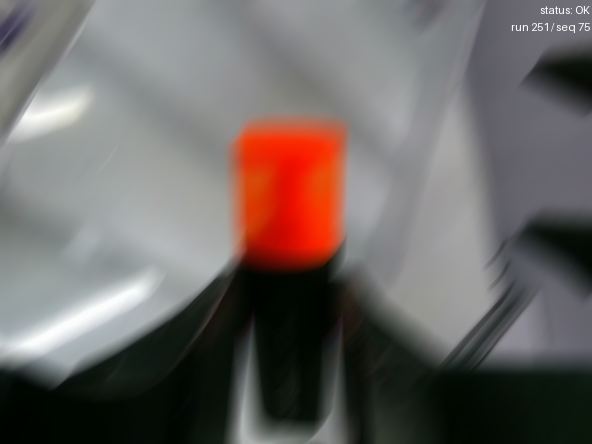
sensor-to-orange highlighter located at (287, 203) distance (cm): 11.6
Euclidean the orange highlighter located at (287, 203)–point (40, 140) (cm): 17.2
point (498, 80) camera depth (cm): 54.7
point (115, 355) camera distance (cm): 8.3
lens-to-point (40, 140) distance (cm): 23.6
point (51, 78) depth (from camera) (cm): 23.5
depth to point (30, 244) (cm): 23.3
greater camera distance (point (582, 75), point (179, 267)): point (179, 267)
